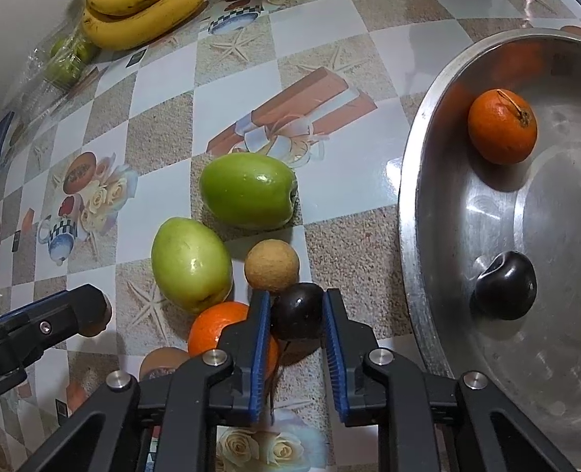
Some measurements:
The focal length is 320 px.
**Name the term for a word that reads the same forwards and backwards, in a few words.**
A palindrome

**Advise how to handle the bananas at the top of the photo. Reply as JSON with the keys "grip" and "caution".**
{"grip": "gentle", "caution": "avoid squeezing, as the bananas can bruise"}

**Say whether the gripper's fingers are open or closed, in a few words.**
Partly open

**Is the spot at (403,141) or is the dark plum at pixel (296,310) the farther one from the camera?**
The spot at (403,141)

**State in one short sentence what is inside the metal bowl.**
An orange fruit and a dark, shiny fruit are in the metal bowl.

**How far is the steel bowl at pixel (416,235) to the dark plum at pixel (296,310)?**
About 5.5 cm

